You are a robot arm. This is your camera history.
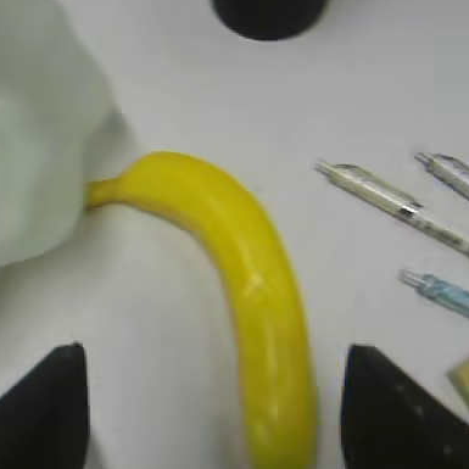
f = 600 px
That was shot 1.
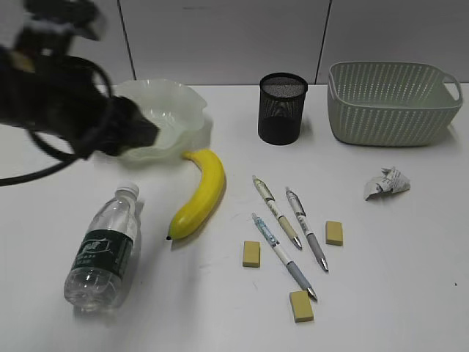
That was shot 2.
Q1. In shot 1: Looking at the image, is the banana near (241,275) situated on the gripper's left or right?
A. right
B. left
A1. A

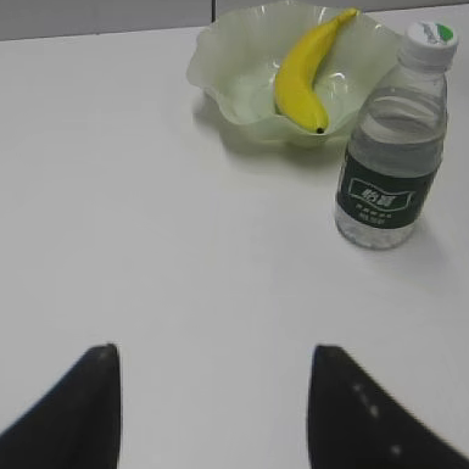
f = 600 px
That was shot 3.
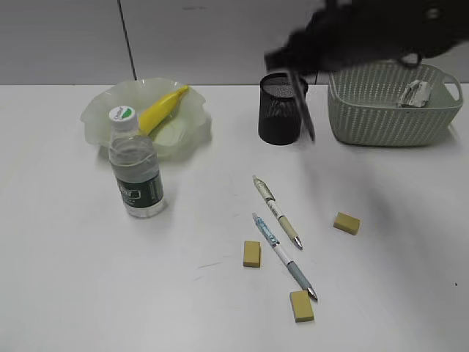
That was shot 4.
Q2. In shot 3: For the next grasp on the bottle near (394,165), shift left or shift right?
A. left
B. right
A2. B

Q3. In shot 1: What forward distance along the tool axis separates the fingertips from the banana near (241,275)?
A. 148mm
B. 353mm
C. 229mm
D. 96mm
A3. A

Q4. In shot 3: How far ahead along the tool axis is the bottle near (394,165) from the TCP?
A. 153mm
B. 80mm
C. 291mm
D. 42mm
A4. C

